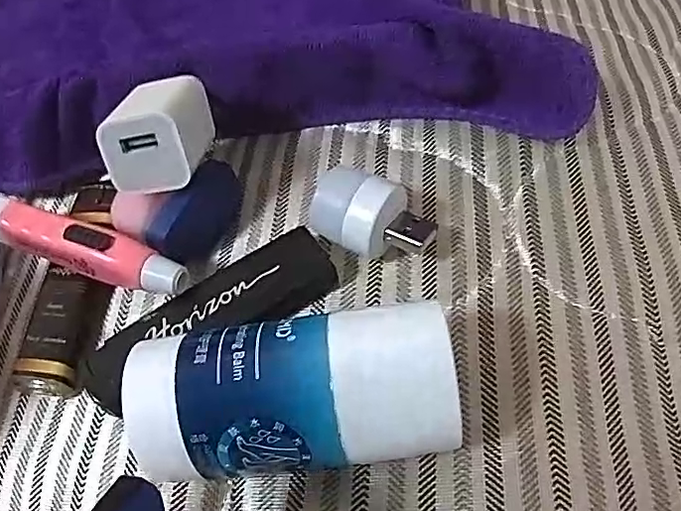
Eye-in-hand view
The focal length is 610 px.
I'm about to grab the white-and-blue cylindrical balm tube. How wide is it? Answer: ~3.3cm
